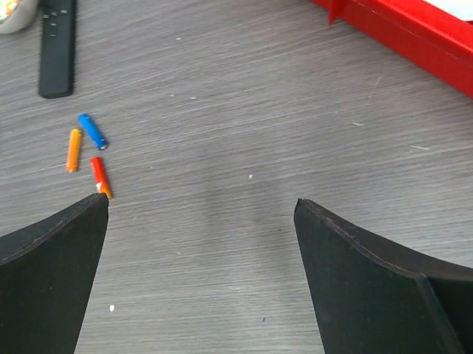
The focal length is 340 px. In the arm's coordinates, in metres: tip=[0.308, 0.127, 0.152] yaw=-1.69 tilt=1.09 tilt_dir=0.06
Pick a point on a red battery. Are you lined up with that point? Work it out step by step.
Red battery: pixel (101, 176)
Spot straight below the gripper: (254, 215)
Error right in the picture ≈ -0.142 m
Error up in the picture ≈ 0.037 m
Picture right, in the arm's axes = (cos(yaw), sin(yaw)) = (cos(-1.69), sin(-1.69)) = (-0.119, -0.993)
Picture up, in the arm's axes = (-sin(yaw), cos(yaw)) = (0.993, -0.119)
Move = error right × picture right + error up × picture up = -0.142 × (-0.119, -0.993) + 0.037 × (0.993, -0.119) = (0.054, 0.137) m
New position = tip + move = (0.308, 0.127) + (0.054, 0.137) = (0.362, 0.264) m
Length of the move = √(0.054² + 0.137²) = 0.147 m
Lined up (within 0.02 m)? 0.147 ≥ 0.02, so no
